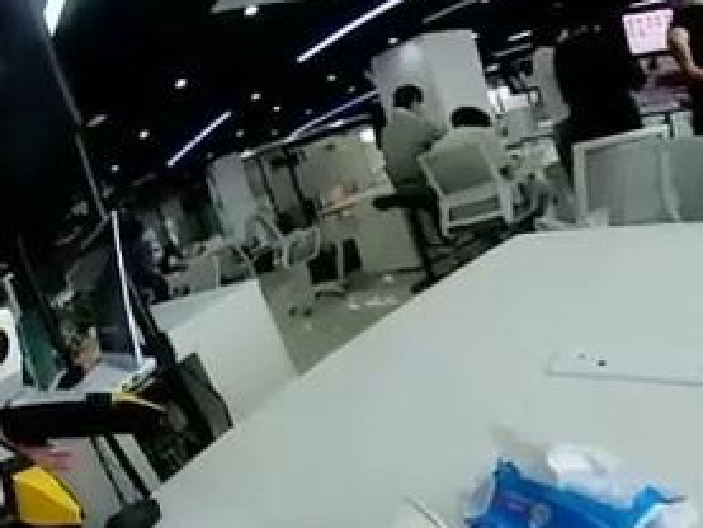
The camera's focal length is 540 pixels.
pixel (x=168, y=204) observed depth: 226.1 in
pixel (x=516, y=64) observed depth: 195.1 in
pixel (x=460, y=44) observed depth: 189.6 in
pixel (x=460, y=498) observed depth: 16.8 in
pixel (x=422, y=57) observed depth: 185.7 in
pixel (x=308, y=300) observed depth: 182.9 in
